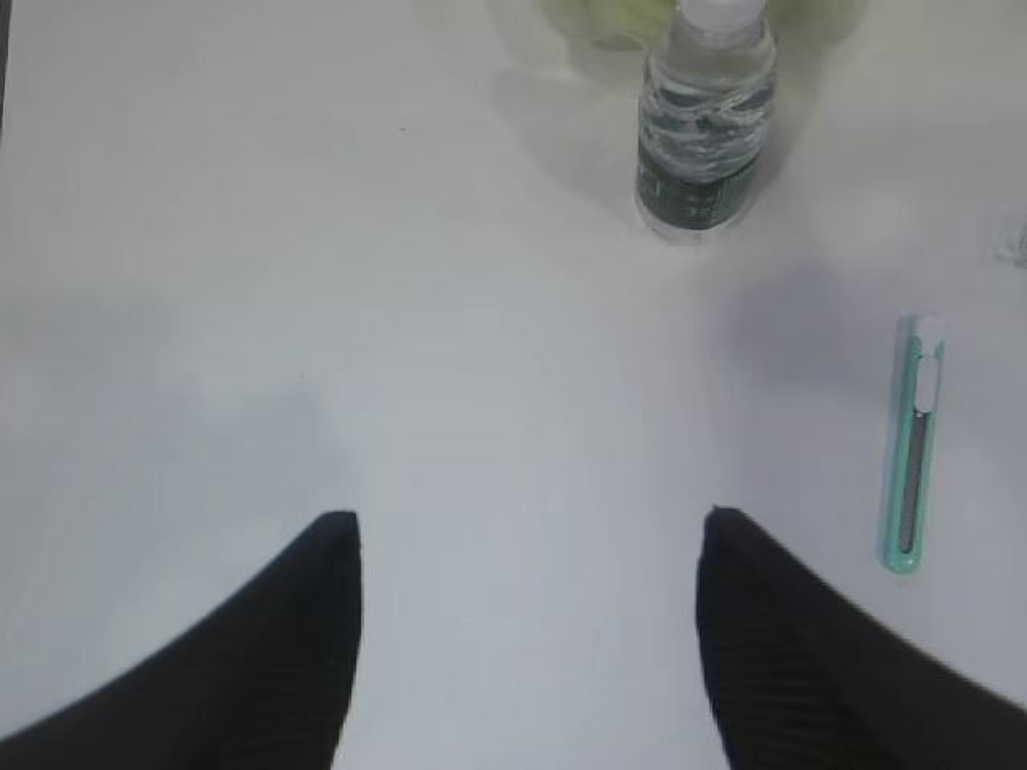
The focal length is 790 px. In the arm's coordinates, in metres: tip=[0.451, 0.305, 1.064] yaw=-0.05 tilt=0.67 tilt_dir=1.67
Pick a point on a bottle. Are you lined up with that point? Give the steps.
Bottle: at (711, 72)
Going straight down, the gripper lands at: (583, 589)
Gap right in the image: about 0.057 m
Gap up in the image: about 0.191 m
Image right, in the arm's axes = (cos(yaw), sin(yaw)) = (cos(-0.05), sin(-0.05)) = (0.999, -0.050)
Image up, in the arm's axes = (-sin(yaw), cos(yaw)) = (0.050, 0.999)
Move = gap right * image right + gap up * image up = 0.057 * (0.999, -0.050) + 0.191 * (0.050, 0.999) = (0.066, 0.188) m
Goal = tip + move = (0.451, 0.305) + (0.066, 0.188) = (0.517, 0.493) m
Distance to move = sqrt(0.066^2 + 0.188^2) = 0.199 m
Lined up (within 0.02 m)? 0.199 >= 0.02, so no
